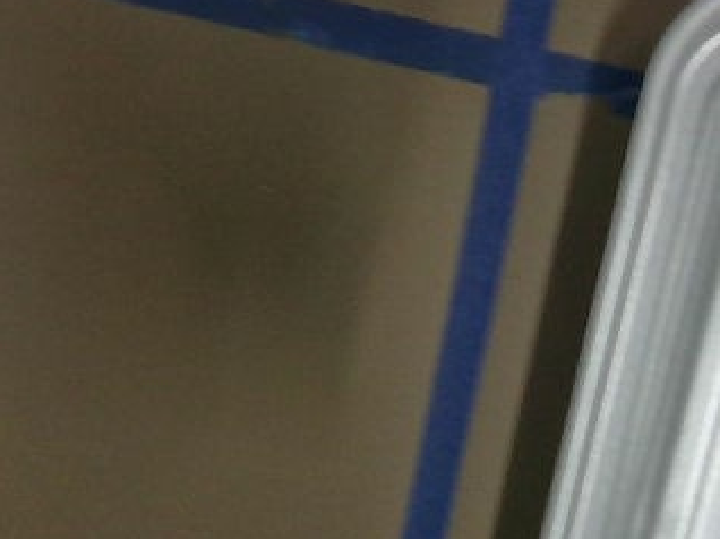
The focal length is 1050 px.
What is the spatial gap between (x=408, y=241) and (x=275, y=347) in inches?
1.55

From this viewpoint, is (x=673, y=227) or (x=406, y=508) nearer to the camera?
(x=673, y=227)

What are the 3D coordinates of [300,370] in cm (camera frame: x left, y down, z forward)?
(1.4, 2.3, 24.3)

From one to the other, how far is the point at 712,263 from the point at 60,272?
0.14m

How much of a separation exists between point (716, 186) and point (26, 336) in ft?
0.52

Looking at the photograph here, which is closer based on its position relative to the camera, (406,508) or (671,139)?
(671,139)

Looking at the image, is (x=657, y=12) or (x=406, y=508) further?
(x=406, y=508)

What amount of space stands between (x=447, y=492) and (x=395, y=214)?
0.218ft

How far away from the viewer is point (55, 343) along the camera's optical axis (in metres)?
0.25

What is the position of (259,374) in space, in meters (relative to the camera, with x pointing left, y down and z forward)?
(0.023, 0.024, 0.244)

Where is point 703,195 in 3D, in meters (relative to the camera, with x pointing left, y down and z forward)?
(-0.074, -0.016, 0.223)

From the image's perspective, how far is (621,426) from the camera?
232mm

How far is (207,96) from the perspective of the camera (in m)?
0.24

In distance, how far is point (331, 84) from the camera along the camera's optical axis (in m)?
0.23

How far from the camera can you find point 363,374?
9.52 inches

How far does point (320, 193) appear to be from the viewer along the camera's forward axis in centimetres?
23.6

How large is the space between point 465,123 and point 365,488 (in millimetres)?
87

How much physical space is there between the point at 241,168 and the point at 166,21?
0.04 meters

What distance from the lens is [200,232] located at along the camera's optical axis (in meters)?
0.24

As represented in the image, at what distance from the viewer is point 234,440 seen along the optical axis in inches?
9.74

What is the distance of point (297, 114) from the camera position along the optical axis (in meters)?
0.23
